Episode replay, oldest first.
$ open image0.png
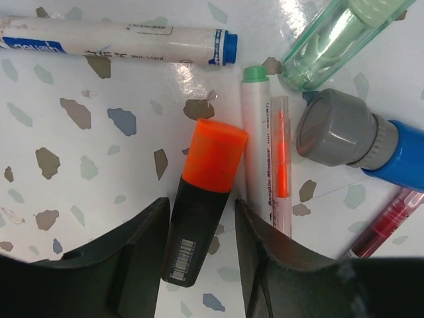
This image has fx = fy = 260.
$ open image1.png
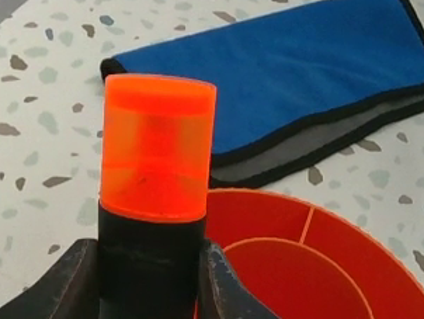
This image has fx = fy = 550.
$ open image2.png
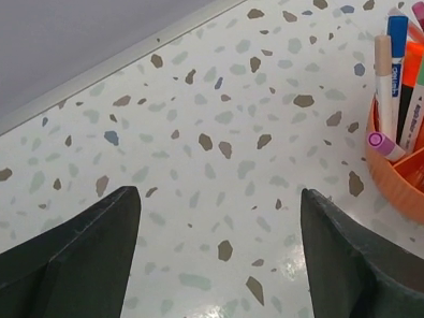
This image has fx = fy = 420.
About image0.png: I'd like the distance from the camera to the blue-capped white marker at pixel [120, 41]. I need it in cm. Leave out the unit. 11.4
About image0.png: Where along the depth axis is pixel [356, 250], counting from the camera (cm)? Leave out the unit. 14.8
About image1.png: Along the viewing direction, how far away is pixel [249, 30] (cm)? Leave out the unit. 48.7
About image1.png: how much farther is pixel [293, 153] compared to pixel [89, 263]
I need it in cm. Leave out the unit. 28.0
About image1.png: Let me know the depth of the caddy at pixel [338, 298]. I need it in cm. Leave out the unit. 18.8
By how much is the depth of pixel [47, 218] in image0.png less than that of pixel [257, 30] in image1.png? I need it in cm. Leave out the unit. 32.3
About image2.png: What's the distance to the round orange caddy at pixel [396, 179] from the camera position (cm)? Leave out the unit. 31.2
